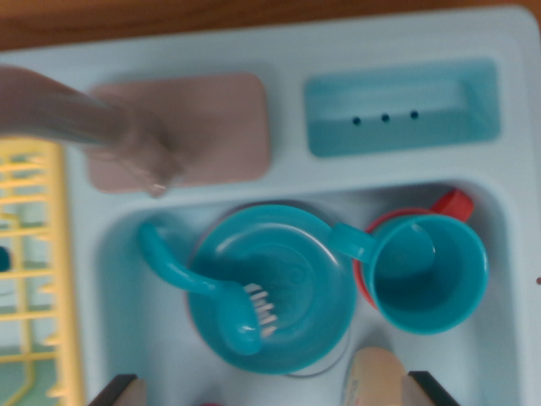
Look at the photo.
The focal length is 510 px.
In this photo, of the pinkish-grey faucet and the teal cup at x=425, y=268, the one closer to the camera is the pinkish-grey faucet.
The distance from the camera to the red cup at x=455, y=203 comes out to 272 mm.
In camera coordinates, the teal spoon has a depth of 273 mm.
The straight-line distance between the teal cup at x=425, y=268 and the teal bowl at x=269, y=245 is 89 mm.
